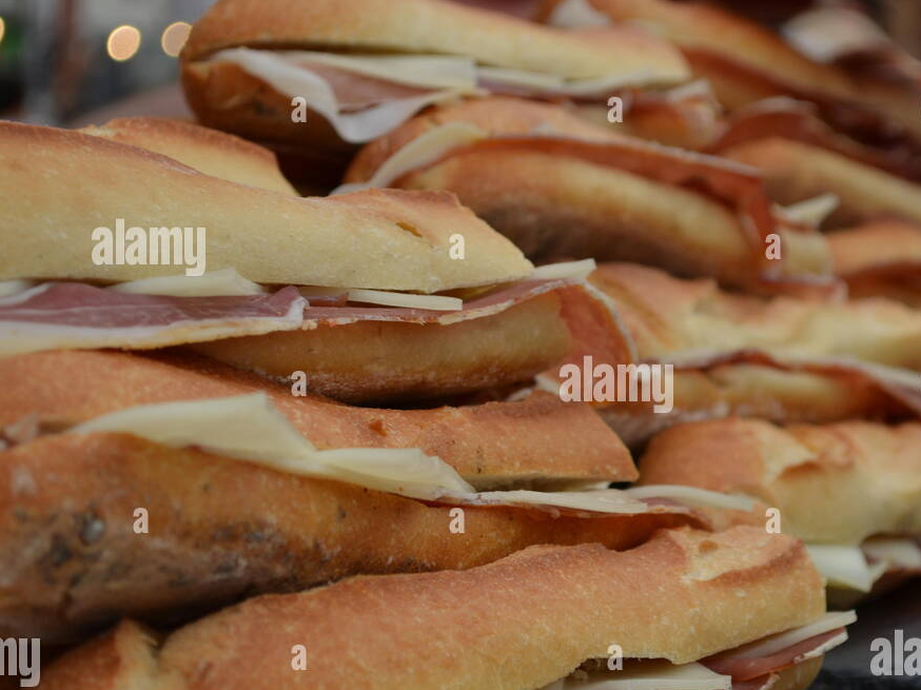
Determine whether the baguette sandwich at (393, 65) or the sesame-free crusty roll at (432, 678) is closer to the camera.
The sesame-free crusty roll
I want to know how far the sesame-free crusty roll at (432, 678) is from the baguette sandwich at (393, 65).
Approximately 221 millimeters
